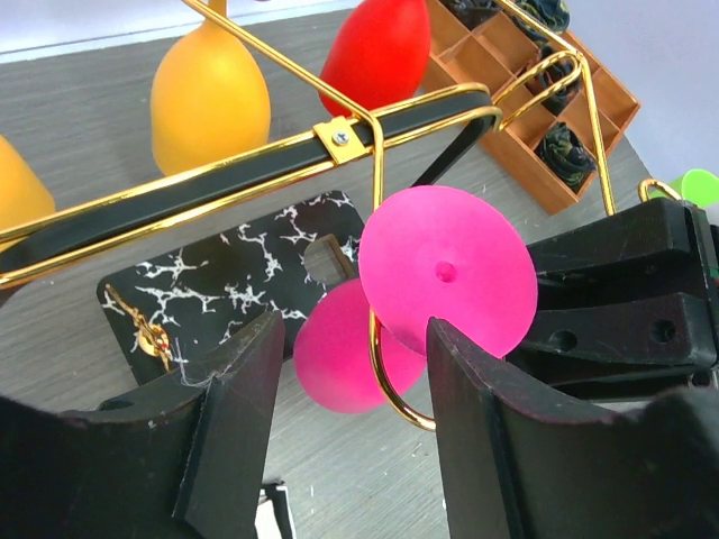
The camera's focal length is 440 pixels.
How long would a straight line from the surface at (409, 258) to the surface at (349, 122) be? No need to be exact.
roughly 7 centimeters
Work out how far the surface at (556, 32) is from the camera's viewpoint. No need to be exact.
roughly 64 centimeters
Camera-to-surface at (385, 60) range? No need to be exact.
roughly 33 centimeters
